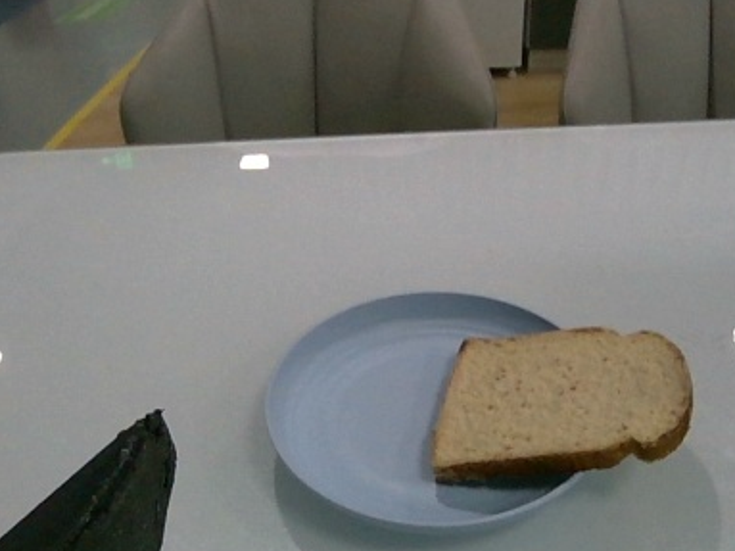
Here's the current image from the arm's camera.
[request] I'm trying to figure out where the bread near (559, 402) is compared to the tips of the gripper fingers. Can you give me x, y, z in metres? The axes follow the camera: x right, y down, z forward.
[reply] (0.083, 0.065, 0.317)
